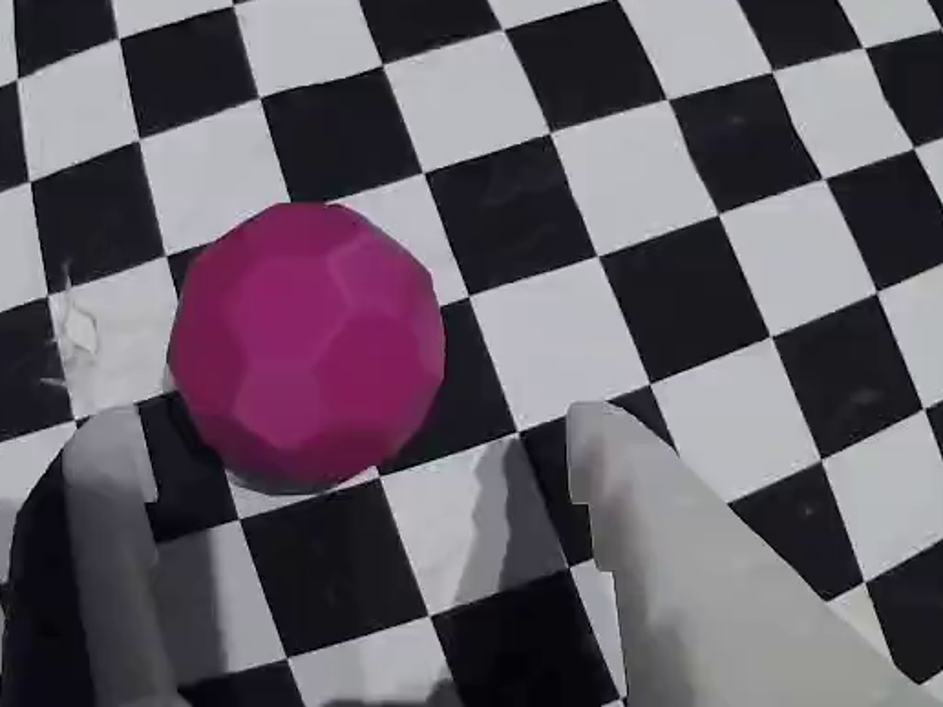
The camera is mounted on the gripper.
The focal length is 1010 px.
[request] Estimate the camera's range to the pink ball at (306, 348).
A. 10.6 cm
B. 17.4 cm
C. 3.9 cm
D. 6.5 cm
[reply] A
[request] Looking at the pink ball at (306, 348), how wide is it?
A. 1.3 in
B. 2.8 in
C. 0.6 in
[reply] A
